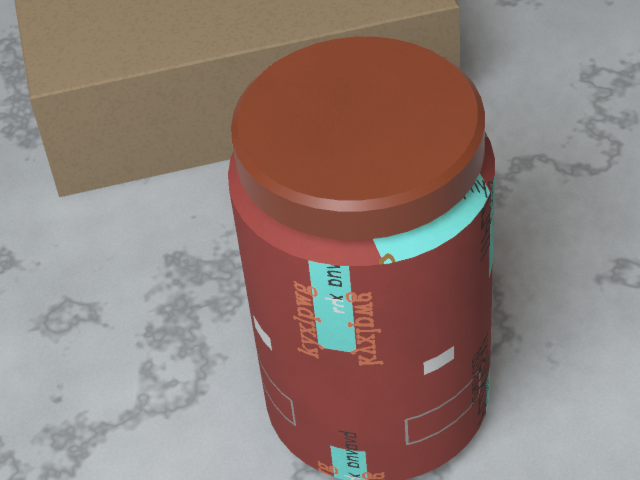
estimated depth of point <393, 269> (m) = 0.381
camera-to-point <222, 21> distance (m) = 0.545
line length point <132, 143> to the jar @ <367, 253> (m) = 0.197
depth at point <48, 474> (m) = 0.475
